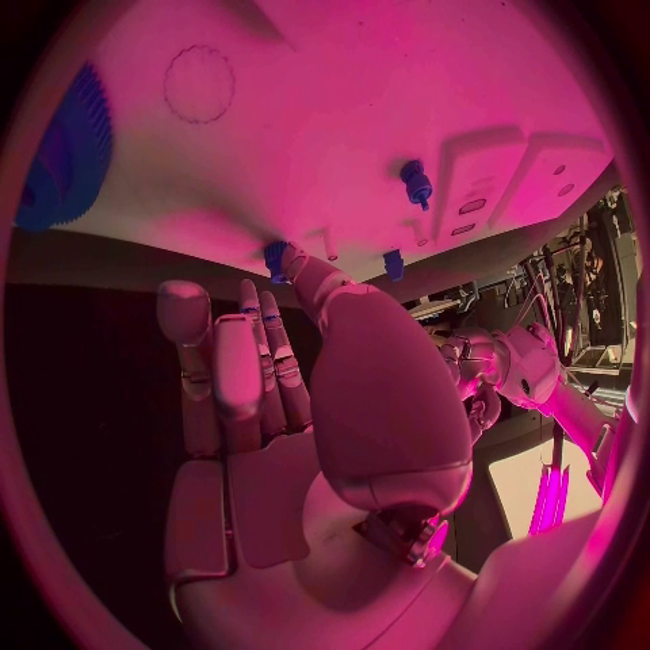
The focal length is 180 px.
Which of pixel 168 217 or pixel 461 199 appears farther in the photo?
pixel 461 199

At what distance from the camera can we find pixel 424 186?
0.077 meters

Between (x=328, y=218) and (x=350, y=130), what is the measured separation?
5.8 cm

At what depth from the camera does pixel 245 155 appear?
5.9 centimetres

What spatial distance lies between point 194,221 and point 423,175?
0.422 ft

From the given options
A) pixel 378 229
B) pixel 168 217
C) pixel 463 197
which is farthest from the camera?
pixel 378 229

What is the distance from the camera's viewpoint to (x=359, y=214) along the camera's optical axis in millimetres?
118

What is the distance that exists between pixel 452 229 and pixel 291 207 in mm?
146

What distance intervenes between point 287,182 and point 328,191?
0.025 meters

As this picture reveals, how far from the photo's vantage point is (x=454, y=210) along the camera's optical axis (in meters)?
0.107

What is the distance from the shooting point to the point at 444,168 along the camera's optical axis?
76 millimetres

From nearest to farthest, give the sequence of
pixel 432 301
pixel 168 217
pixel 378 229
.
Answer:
1. pixel 168 217
2. pixel 378 229
3. pixel 432 301

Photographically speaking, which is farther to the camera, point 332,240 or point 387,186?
point 332,240

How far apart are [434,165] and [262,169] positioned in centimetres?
9.5

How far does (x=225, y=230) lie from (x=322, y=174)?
64mm

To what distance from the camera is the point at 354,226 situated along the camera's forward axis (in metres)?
0.131

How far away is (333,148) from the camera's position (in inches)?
2.63

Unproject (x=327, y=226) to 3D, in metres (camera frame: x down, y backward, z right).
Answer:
(-0.057, -0.125, 0.005)

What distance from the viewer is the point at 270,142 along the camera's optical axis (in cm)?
5.8

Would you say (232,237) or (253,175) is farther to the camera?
(232,237)

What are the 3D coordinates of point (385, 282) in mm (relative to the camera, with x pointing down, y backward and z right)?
(-60, -305, 114)

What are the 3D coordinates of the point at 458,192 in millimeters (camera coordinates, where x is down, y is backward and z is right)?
(-71, -89, 93)

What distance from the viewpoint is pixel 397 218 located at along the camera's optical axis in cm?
12.8
